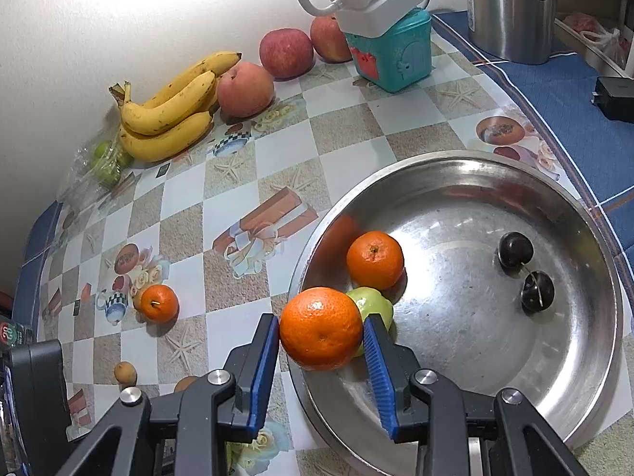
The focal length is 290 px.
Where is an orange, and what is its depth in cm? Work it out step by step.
Location: (320, 324)
Opposite edges: (321, 287), (321, 369)
Size in the image = 369 - 287 = 82 px
Real size: about 3.5 cm
Distance = focal length * real size / size in the image = 290 * 3.5 / 82 = 12.4 cm
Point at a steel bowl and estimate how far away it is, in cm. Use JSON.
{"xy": [448, 207], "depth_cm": 21.5}
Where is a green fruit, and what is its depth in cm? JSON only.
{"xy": [368, 298], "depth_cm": 17.8}
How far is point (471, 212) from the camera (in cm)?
20.8
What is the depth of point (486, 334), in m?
0.17
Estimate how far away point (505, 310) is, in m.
0.17
